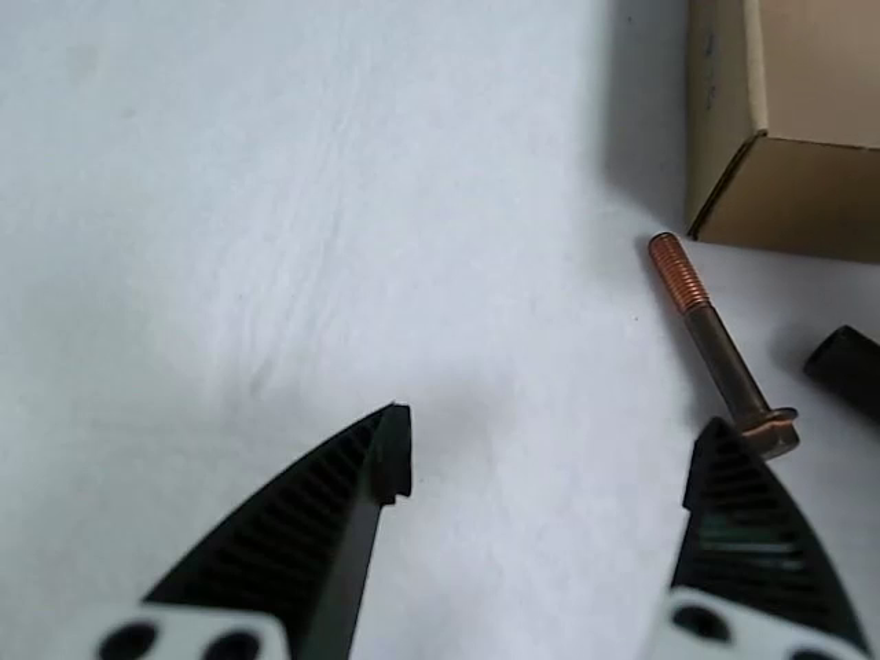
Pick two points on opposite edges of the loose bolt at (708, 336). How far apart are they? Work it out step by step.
Physical size ≈ 7.5 cm
Edges: (648, 248), (787, 451)
Size in pixels = √((787 - 648)² + (451 - 248)²) = 246 px
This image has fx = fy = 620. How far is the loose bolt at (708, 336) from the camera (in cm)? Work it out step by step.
Distance from the camera = focal length × physical size / size in pixels = 620 × 7.5 / 246 = 18.9 cm
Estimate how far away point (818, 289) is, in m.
0.201
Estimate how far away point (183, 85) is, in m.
0.250
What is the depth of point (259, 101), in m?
0.245
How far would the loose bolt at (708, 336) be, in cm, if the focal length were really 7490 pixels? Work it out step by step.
Distance from the camera = focal length × physical size / size in pixels = 7490 × 7.5 / 246 = 228.4 cm
